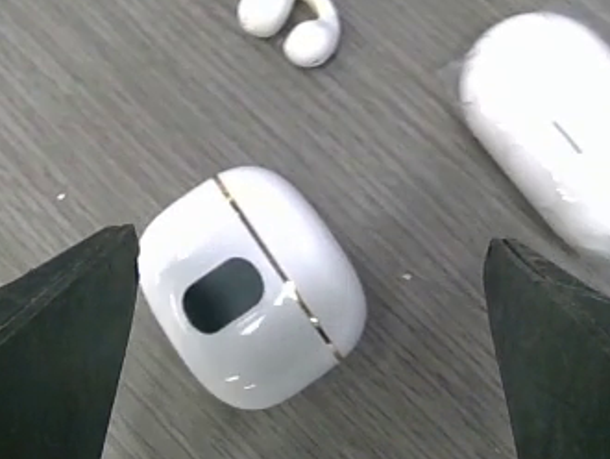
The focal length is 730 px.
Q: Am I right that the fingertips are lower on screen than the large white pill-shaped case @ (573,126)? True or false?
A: true
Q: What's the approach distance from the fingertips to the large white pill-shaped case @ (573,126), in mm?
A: about 35 millimetres
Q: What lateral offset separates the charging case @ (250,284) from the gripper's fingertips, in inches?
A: left by 0.5 inches
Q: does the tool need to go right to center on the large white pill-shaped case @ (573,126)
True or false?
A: true
